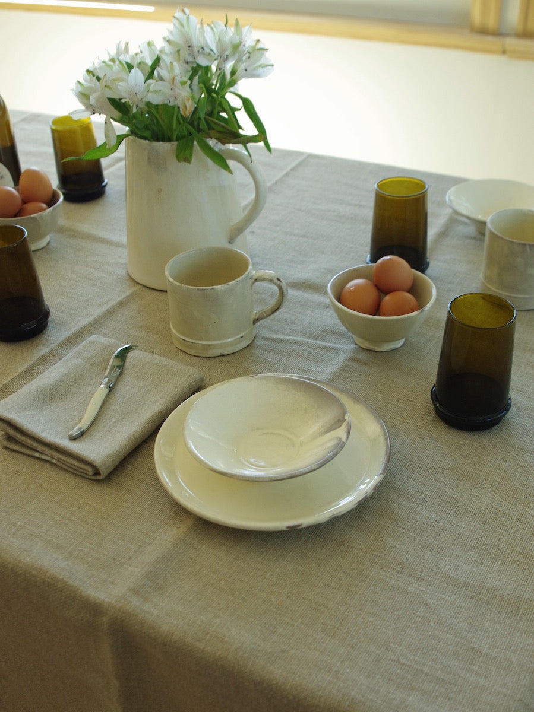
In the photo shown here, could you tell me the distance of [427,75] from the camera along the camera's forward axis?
84.4 inches

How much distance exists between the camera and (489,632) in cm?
50

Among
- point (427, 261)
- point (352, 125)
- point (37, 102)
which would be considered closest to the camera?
point (427, 261)

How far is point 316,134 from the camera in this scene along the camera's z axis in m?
2.44

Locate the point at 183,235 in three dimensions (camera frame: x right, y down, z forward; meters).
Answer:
(-0.10, -0.15, 0.87)

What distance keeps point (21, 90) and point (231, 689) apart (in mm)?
2922

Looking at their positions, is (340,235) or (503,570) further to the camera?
(340,235)

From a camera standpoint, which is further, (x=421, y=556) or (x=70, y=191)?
(x=70, y=191)

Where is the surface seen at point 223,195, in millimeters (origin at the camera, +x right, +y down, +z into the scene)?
(-53, -194, 873)

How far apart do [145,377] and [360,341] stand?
0.24 meters

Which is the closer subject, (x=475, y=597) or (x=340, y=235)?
(x=475, y=597)

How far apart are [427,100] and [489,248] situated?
58.9 inches

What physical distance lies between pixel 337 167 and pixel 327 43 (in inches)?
47.1

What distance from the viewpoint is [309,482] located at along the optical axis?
2.00ft

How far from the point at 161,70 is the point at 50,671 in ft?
1.93

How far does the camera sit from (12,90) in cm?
294

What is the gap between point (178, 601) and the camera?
1.76 feet

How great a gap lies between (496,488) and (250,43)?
0.54 metres

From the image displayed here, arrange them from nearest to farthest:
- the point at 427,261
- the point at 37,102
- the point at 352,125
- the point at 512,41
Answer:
the point at 427,261 < the point at 512,41 < the point at 352,125 < the point at 37,102

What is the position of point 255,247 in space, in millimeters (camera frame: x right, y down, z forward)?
(-17, -152, 1015)

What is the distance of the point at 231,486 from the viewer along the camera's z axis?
2.01 feet

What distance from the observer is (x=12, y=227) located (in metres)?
0.86

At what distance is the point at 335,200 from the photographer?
3.71 ft
